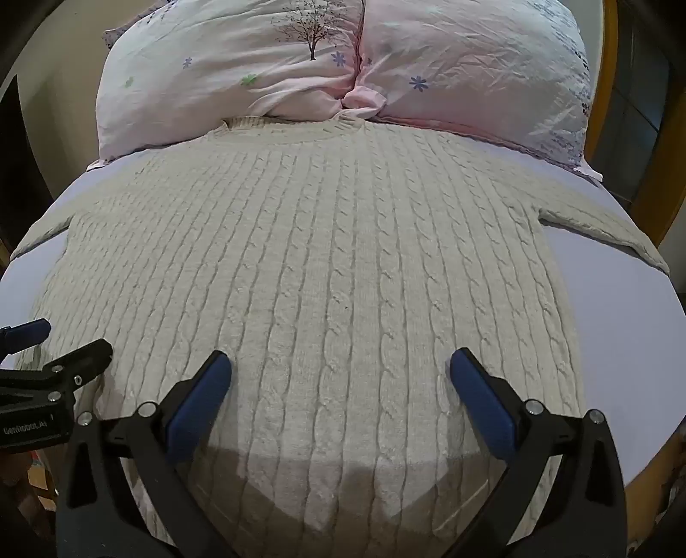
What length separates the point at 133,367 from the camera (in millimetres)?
114

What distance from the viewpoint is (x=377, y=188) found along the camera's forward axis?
0.21 meters

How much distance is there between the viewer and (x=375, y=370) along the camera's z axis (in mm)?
123

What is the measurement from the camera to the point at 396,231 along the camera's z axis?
0.18 meters

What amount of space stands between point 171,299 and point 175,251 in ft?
0.15

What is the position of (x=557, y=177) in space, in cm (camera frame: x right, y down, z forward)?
(31.4, -15.0, 26.5)

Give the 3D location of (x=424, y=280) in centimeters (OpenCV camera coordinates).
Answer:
(5.1, 0.0, 15.7)

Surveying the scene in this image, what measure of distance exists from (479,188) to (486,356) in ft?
0.58

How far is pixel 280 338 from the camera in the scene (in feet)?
0.43

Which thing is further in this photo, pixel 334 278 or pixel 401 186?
pixel 401 186

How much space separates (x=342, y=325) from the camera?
0.454ft

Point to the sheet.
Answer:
(621, 344)

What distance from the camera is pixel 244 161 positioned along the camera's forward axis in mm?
243

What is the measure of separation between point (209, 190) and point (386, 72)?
0.877ft

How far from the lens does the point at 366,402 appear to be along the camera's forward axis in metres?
0.11

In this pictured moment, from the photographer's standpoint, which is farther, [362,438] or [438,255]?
[438,255]

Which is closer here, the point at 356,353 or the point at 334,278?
the point at 356,353

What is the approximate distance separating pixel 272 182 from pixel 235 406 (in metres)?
0.18
